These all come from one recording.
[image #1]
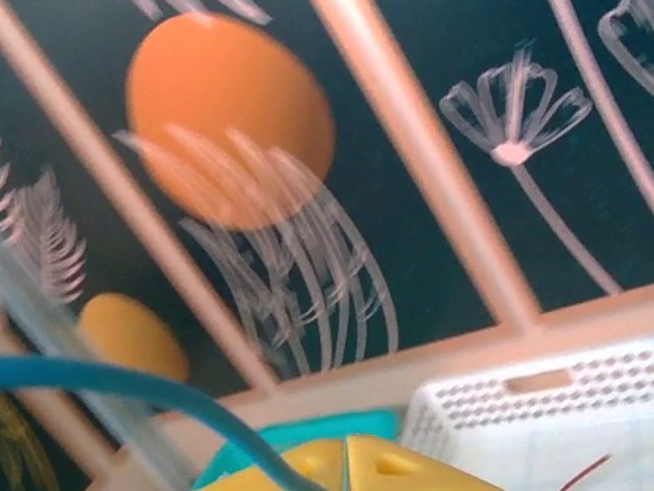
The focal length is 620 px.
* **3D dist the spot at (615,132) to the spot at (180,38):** 16 in
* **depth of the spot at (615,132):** 19 in
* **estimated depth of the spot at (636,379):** 22 in
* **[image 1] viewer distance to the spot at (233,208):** 27 in
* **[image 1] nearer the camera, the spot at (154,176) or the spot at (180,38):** The spot at (180,38)
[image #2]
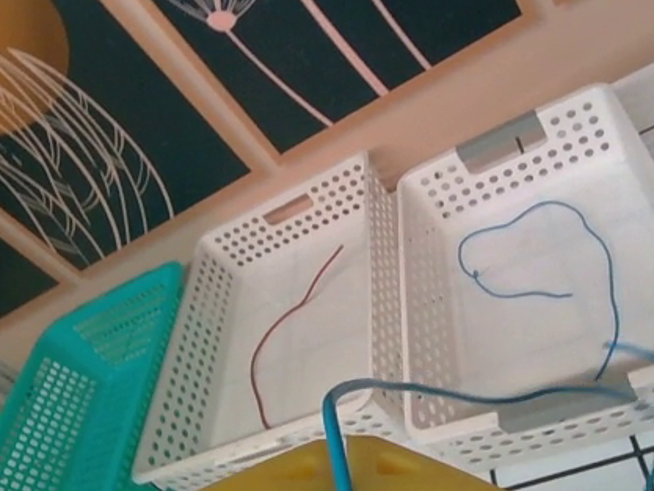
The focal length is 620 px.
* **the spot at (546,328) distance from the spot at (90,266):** 25 in
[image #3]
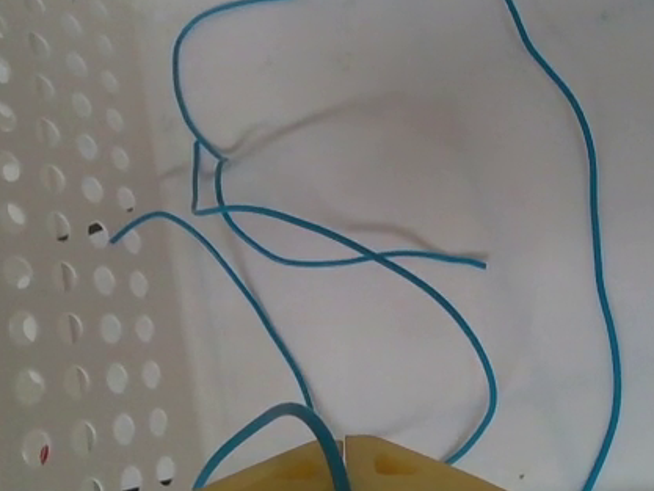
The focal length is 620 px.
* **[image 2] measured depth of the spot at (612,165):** 22 in
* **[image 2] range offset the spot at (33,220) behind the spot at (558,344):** 13 in
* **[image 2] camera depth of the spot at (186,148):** 29 in
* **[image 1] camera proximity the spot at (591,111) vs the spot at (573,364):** The spot at (591,111)
